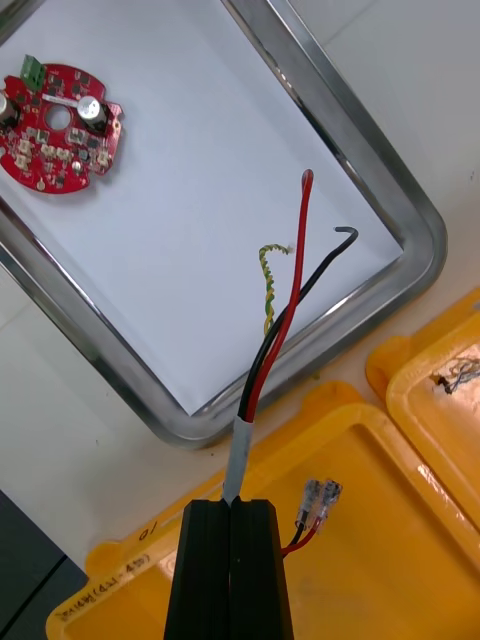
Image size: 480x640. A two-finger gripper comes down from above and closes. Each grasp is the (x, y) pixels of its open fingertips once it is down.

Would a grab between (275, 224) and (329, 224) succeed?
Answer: Yes

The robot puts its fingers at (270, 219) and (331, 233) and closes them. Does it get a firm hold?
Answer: Yes

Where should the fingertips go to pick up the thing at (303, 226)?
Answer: [[283, 221], [320, 226]]

